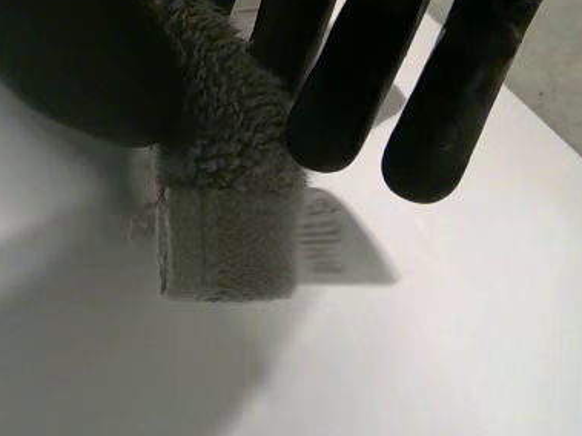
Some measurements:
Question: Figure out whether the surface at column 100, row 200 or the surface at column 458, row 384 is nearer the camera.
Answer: the surface at column 100, row 200

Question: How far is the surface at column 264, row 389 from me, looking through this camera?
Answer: approx. 8.4 inches

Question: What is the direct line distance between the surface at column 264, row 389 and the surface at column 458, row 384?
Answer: approx. 4.2 inches

